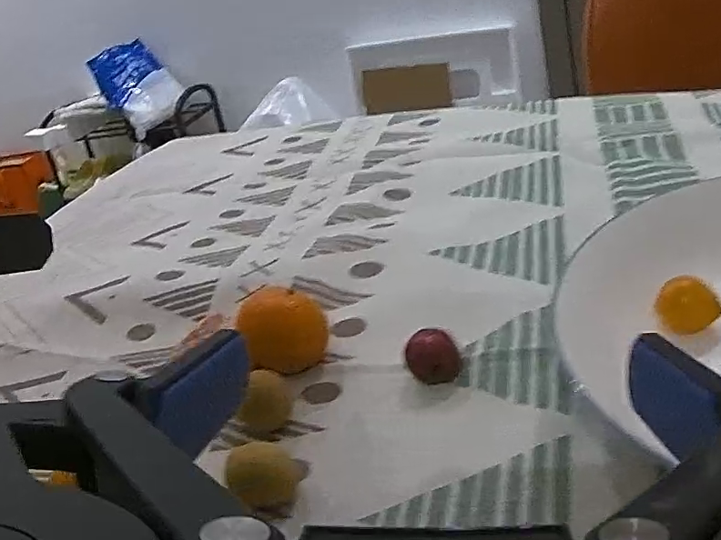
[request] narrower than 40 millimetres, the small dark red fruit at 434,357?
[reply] Yes.
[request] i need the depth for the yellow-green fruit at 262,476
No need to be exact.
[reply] Roughly 217 millimetres.
